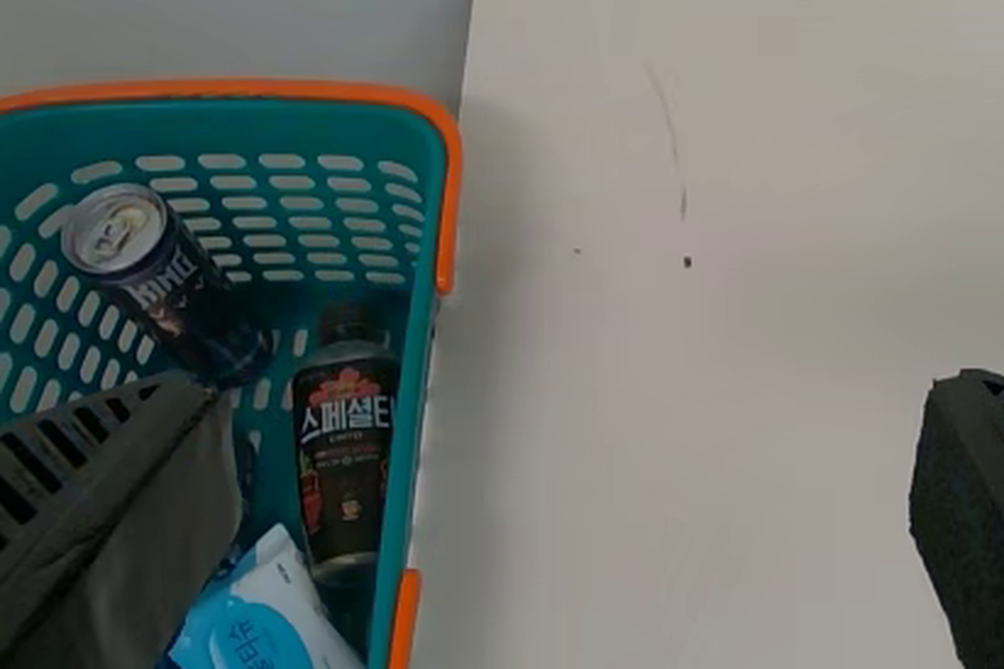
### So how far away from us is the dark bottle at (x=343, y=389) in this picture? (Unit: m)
~0.539 m.

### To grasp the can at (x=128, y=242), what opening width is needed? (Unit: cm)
~4.7 cm.

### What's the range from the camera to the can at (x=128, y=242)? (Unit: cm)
~48.7 cm.

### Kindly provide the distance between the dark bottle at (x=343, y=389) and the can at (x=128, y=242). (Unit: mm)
~134 mm.

